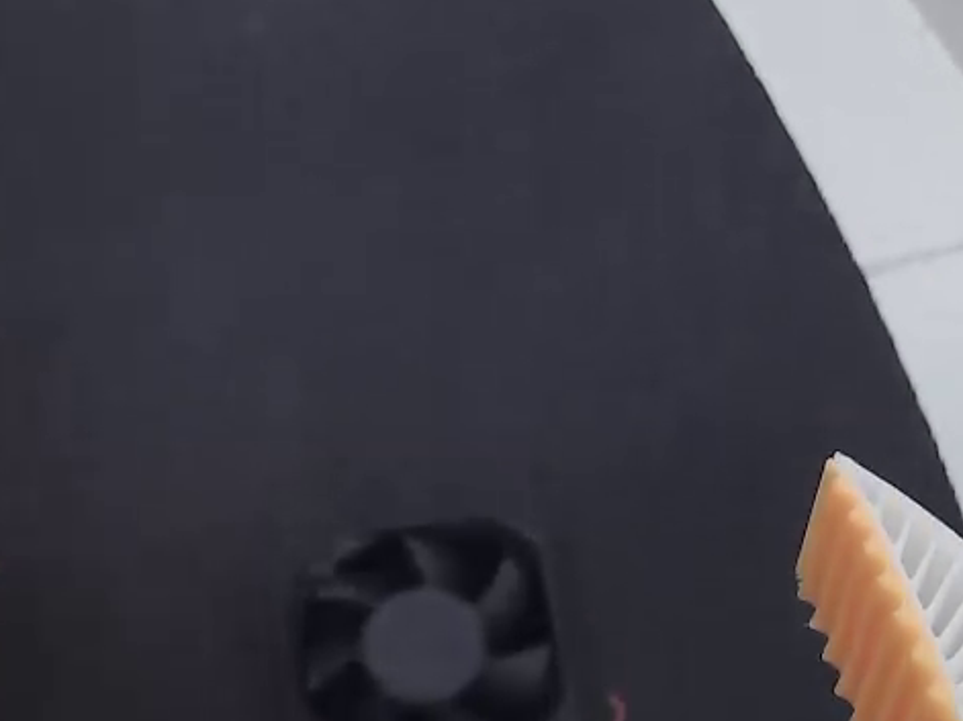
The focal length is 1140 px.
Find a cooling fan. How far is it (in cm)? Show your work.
Position in the image: (428, 642)
Opposite edges: (300, 660), (557, 641)
Span in the image = √((557 − 300)² + (660 − 641)²) = 258 px
True span ≈ 9.0 cm
Distance = focal length × true span / span in the image = 1140 × 9.0 / 258 = 39.8 cm
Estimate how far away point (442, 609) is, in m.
0.379
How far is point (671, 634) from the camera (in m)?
0.389
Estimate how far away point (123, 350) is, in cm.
49.3
